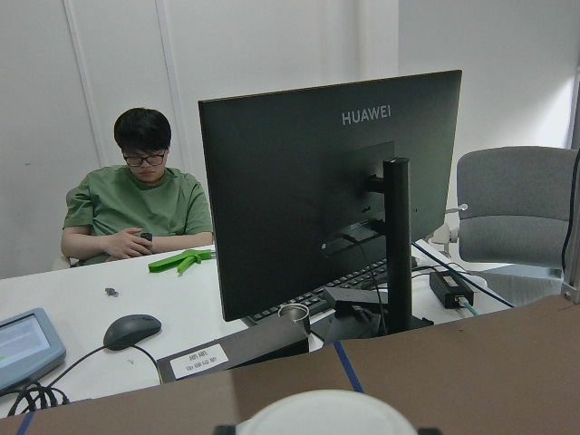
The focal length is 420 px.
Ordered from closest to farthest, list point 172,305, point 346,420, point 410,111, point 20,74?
point 346,420
point 410,111
point 172,305
point 20,74

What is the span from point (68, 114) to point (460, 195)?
1.90m

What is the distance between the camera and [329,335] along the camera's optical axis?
715 mm

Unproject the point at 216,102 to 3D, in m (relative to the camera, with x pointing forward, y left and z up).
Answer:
(0.499, 0.089, 0.135)

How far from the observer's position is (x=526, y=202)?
151.2cm

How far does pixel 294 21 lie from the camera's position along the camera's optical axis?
2.25 meters

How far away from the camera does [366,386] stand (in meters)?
0.51

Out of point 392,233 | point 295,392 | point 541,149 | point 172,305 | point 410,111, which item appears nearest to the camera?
point 295,392

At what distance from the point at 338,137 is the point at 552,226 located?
121.0 centimetres

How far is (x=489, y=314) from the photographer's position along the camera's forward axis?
2.051 ft

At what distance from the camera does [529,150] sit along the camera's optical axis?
1484 mm

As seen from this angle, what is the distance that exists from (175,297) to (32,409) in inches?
15.53

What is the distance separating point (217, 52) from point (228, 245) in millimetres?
1895

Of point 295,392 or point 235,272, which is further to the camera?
point 235,272

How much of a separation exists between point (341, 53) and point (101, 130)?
1.29m

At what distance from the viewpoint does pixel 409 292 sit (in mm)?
673

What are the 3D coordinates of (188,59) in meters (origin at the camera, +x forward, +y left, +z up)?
(2.182, 0.532, 0.817)

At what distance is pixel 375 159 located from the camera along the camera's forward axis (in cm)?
67.7

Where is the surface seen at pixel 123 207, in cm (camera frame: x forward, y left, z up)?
(152.1, 60.7, 3.3)

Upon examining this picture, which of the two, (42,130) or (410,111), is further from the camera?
(42,130)

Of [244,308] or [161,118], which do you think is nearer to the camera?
[244,308]

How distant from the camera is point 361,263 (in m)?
0.74

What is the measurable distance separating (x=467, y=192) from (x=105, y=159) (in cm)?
178.8
